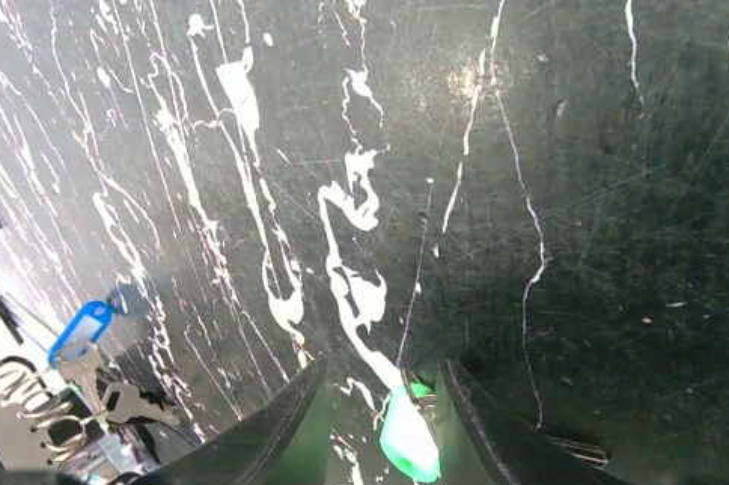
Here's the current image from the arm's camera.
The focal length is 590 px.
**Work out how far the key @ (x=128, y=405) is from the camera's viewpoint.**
15.5 inches

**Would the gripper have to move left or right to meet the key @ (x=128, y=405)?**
left

